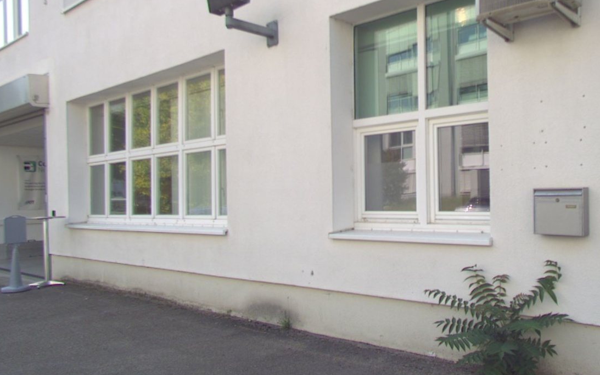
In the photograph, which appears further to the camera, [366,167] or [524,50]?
[366,167]

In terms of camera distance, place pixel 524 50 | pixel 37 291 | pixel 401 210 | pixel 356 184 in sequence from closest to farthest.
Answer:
pixel 524 50, pixel 401 210, pixel 356 184, pixel 37 291

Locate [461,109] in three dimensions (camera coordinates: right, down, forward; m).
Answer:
(1.40, -0.66, 4.60)

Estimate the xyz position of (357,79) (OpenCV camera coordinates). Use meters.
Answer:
(0.58, -1.07, 5.55)

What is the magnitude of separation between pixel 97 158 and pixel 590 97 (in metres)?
8.53

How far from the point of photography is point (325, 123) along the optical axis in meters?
5.40

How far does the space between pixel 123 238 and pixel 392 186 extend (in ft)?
16.0

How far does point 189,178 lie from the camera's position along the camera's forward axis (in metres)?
7.97

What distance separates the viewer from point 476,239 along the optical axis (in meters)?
4.44

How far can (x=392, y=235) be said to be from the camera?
507 centimetres

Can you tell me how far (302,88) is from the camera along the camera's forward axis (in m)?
5.67

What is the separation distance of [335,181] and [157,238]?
3485 mm

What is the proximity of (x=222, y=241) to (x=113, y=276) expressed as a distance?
119 inches

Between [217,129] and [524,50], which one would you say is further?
[217,129]

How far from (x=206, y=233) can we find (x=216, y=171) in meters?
0.93

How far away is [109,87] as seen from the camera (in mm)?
8967

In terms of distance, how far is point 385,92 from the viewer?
5.31 m

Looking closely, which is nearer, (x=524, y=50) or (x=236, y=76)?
(x=524, y=50)

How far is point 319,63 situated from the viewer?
215 inches

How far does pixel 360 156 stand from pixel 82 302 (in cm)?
643

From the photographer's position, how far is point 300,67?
5689 mm

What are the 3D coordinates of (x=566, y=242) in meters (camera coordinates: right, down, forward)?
(1.86, 0.38, 3.60)

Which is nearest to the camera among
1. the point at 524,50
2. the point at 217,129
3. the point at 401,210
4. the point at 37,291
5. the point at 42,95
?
the point at 524,50
